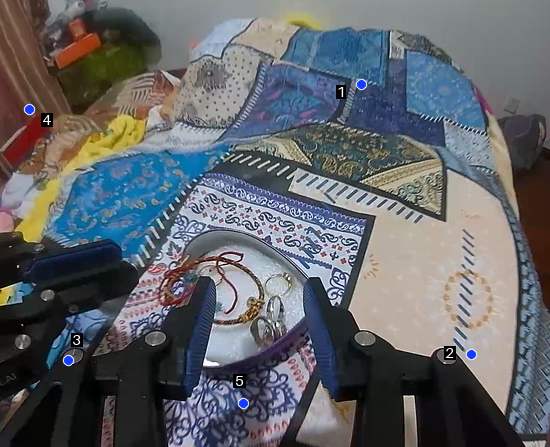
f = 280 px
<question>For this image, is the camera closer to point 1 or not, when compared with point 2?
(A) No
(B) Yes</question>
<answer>A</answer>
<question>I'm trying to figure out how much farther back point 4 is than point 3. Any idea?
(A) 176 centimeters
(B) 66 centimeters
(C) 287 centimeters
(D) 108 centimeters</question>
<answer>D</answer>
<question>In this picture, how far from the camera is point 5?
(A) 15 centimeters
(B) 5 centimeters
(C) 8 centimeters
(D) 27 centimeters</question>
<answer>A</answer>
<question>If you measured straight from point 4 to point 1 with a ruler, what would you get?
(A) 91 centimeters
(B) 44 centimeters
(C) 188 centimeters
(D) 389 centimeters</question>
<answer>C</answer>
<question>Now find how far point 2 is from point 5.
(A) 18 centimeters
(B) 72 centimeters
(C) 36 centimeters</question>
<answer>A</answer>
